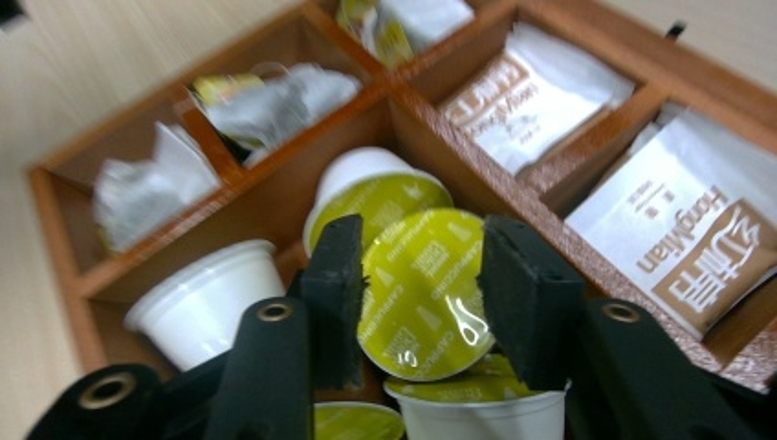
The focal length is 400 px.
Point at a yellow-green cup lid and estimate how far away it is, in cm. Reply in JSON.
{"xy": [424, 336], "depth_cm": 10.5}
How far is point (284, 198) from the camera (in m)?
0.145
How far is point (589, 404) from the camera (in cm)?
6.1
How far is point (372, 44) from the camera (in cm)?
17.6
